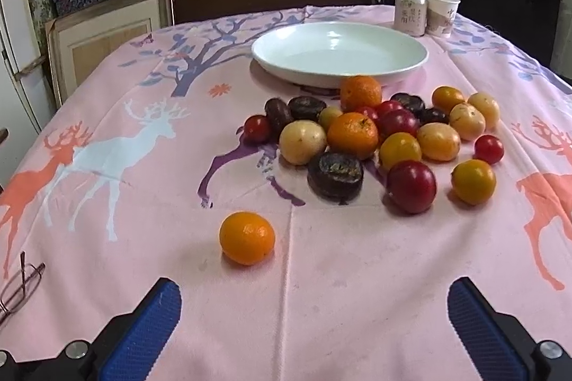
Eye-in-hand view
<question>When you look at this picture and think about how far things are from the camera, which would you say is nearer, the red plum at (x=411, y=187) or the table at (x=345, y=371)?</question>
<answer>table</answer>
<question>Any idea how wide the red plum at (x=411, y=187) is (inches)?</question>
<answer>1.5</answer>
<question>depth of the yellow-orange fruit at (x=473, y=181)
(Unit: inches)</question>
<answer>9.3</answer>
